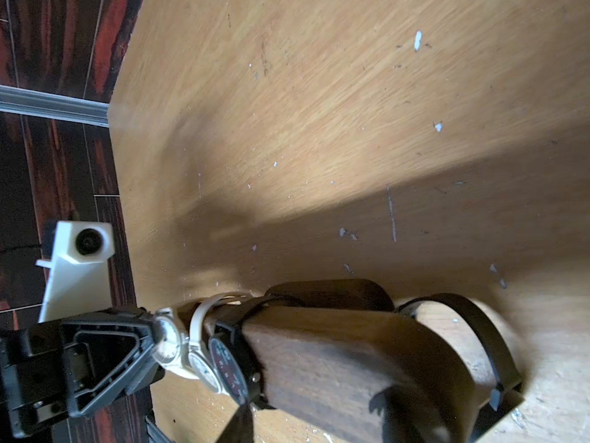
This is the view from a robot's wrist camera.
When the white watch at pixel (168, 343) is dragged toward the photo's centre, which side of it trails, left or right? Left.
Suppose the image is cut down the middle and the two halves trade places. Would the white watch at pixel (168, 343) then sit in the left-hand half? No.
